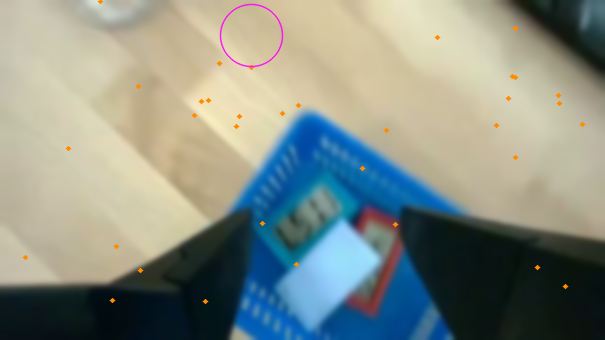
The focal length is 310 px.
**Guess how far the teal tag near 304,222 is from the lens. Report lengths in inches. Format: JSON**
{"answer_in": 8.0}

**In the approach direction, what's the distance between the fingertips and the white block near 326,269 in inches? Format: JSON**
{"answer_in": 2.2}

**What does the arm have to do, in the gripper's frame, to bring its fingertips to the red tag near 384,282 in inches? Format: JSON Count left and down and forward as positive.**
{"left_in": -1.7, "down_in": 3.3, "forward_in": 2.6}

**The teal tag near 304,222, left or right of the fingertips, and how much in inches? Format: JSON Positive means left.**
{"left_in": 0.3}

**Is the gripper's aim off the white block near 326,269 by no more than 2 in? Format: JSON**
{"answer": false}

